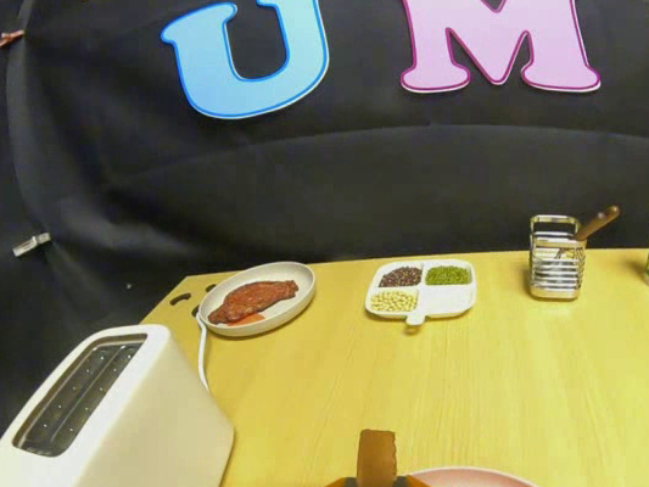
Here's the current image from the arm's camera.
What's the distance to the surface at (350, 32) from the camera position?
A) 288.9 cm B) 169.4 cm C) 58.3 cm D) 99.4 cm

C) 58.3 cm

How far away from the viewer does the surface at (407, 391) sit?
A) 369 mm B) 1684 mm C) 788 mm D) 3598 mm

A) 369 mm

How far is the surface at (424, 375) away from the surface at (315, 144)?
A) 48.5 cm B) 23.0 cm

A) 48.5 cm

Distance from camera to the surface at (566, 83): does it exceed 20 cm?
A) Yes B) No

A) Yes

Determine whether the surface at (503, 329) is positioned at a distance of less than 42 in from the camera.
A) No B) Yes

B) Yes

